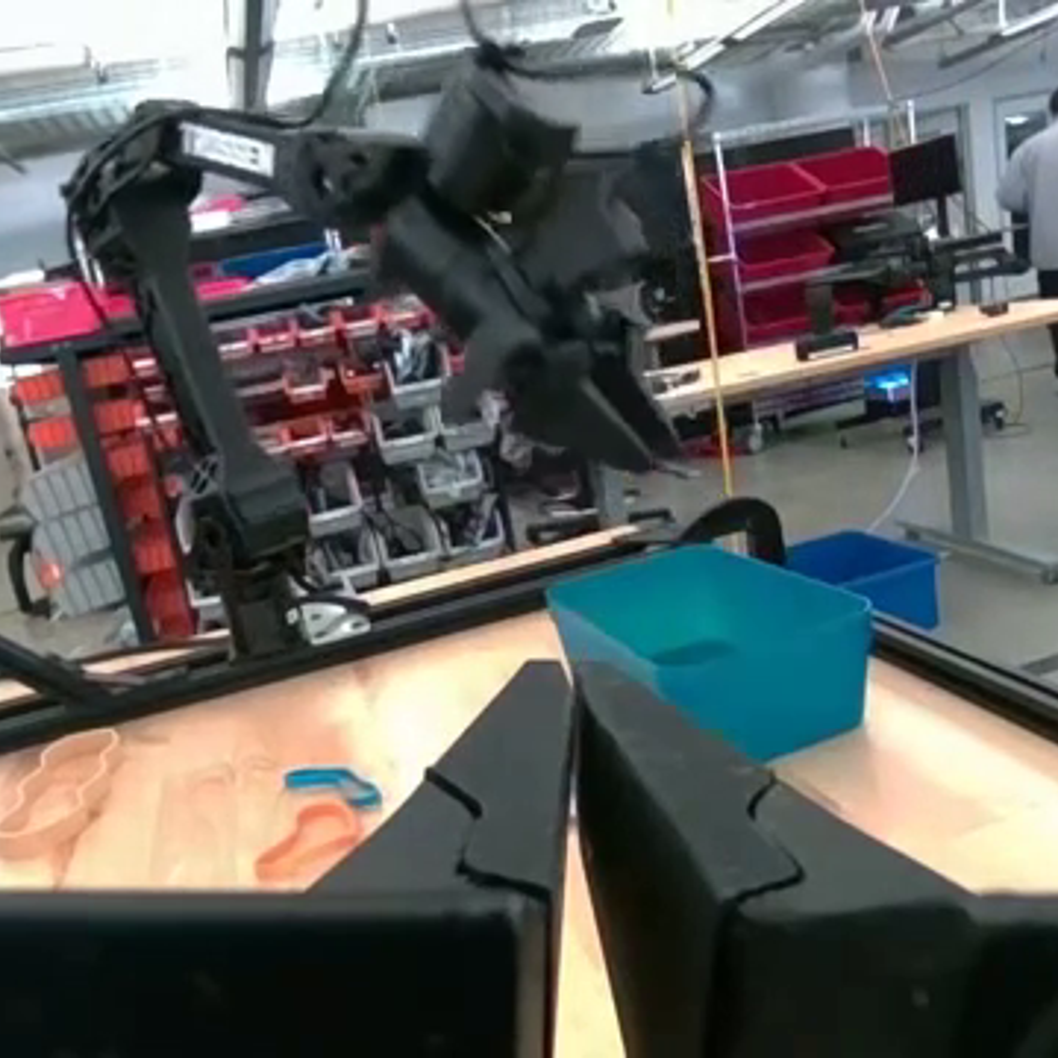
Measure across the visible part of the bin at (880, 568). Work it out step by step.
True span ~ 37.1 cm
Edges: (804, 543), (936, 593)
Span in pixels = sqrt((936 - 804)**2 + (593 - 543)**2) = 141 px
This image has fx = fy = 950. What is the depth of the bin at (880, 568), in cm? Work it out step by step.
Distance from the camera = focal length * true span / span in pixels = 950 * 37.1 / 141 = 250.0 cm
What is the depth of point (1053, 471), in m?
3.649
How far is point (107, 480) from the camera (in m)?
2.656
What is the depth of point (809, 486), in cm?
381.8
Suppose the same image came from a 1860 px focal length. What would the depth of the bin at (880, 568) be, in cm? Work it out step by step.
Distance from the camera = focal length * true span / span in pixels = 1860 * 37.1 / 141 = 489.4 cm
